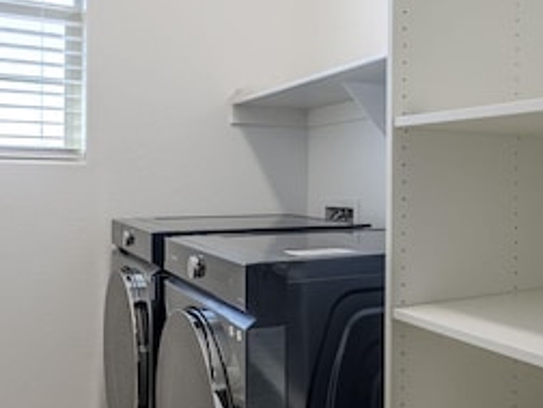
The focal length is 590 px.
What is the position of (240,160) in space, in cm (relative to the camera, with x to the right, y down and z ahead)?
(-12, -20, 276)

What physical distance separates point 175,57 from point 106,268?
0.93m

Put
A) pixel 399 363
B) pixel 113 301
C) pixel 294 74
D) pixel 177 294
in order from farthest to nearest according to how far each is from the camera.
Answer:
1. pixel 294 74
2. pixel 113 301
3. pixel 177 294
4. pixel 399 363

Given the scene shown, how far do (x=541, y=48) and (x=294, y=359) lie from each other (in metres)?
0.84

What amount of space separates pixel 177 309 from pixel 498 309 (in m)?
0.86

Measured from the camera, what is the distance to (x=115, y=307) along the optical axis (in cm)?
228

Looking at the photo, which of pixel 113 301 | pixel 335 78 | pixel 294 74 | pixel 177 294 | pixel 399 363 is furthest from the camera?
pixel 294 74

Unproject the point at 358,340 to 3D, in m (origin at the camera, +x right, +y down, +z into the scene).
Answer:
(0.19, 0.28, 1.23)

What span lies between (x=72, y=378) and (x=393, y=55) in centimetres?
204

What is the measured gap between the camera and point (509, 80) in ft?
3.78

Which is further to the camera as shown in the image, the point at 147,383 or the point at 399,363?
the point at 147,383

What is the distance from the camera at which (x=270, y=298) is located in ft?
3.88

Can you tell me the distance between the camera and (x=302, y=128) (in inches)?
112

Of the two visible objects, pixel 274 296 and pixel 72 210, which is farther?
pixel 72 210

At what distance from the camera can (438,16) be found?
1.07 meters

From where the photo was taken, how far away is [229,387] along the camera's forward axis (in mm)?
1218

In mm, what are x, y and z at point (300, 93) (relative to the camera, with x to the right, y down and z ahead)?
(132, -435, 2339)

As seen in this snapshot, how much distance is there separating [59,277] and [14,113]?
0.65 m

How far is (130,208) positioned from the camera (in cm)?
259

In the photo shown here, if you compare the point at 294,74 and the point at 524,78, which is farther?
the point at 294,74

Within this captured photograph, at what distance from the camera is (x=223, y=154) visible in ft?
8.96

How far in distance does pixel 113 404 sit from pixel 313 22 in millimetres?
1843

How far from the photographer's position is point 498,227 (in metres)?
1.16
